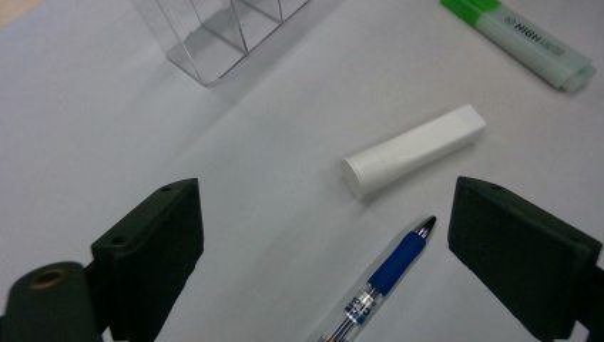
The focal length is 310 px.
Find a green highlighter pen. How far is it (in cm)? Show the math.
Pixel: (563, 67)
Edge pixels: (508, 52), (528, 20)
Size in pixels = √((528 - 508)² + (52 - 20)²) = 38 px
Actual size ≈ 2.6 cm
Depth = focal length · actual size / size in pixels = 310 · 2.6 / 38 = 21.2 cm
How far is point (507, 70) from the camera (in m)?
0.224
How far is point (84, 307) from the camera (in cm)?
5.0
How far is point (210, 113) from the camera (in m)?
0.228
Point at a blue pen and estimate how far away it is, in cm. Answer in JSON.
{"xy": [361, 308], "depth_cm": 15.9}
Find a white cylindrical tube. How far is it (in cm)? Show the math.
Pixel: (389, 160)
Edge pixels: (405, 132), (421, 164)
Size in pixels = √((421 - 405)² + (164 - 132)²) = 36 px
Actual size ≈ 2.1 cm
Depth = focal length · actual size / size in pixels = 310 · 2.1 / 36 = 18.1 cm
